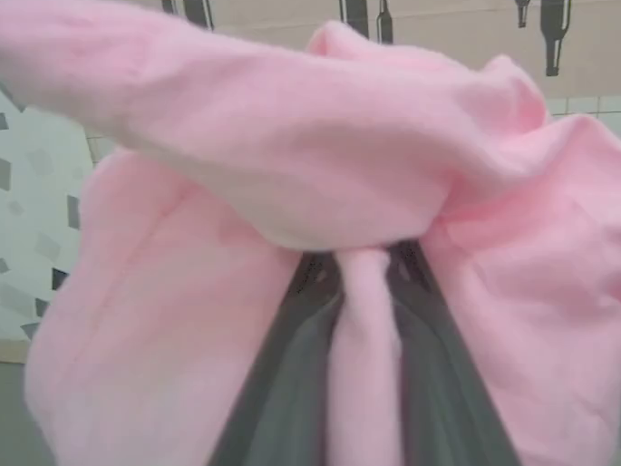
In this picture, how far from the camera is the spot at (51, 144) in centimetres?
Answer: 87.1 centimetres
Say which is nearer to the lens: the spot at (542, 14) or the spot at (75, 141).
Answer: the spot at (542, 14)
What's the depth of the spot at (483, 23) in this frame in centimetres?
Answer: 62.7 centimetres
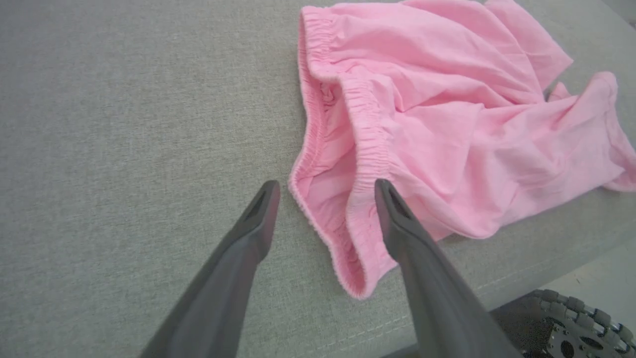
In this picture, how far from the camera is the spot at (362, 294) in centimetres?
Answer: 14.1 centimetres
Say which is nearer to the lens: the spot at (565, 45) or the spot at (119, 49).
Answer: the spot at (119, 49)
What's the depth of the spot at (437, 132) in this frame in centimetres?
Answer: 17.6 centimetres
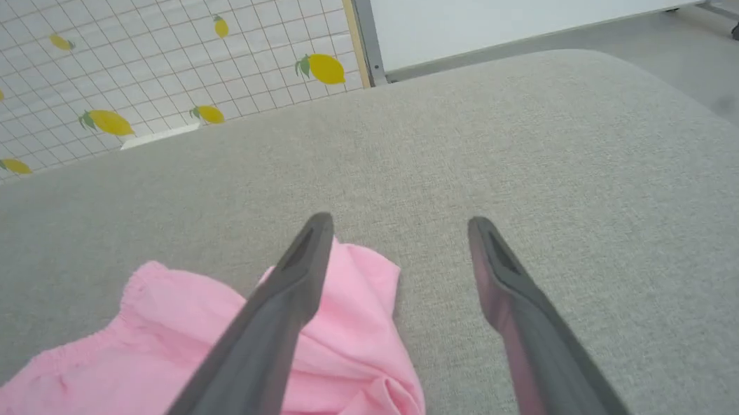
In this picture, how far from the camera is the garment @ (332, 348) in centimetres?
Answer: 17.1 centimetres
Say which is nearer to the lens: the spot at (124, 6) or the spot at (168, 310).
Answer: the spot at (168, 310)
What's the depth of the spot at (270, 45) in this frame in centimetres?
Answer: 75.6 centimetres
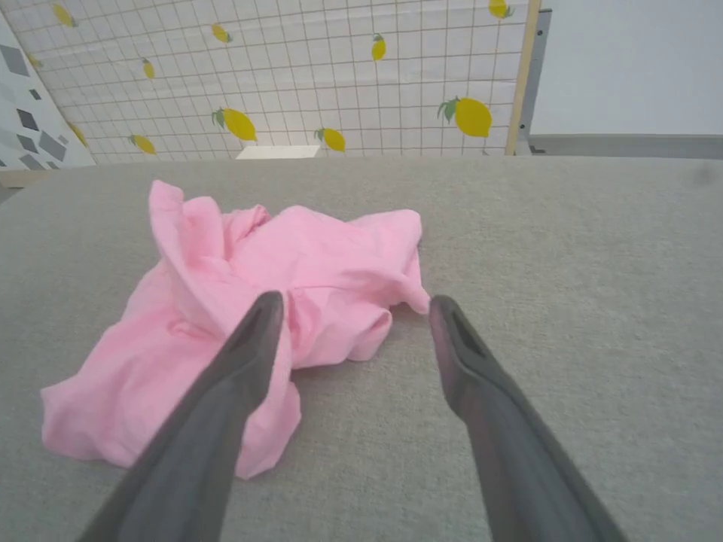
In this picture, how far from the camera is the spot at (69, 419) in centimetres?
Answer: 16.0 centimetres
Say which is nearer to the lens: the spot at (413, 57) or the spot at (119, 415).
Answer: the spot at (119, 415)
What's the depth of the spot at (337, 268) in this frame in centimetres?
Answer: 20.9 centimetres
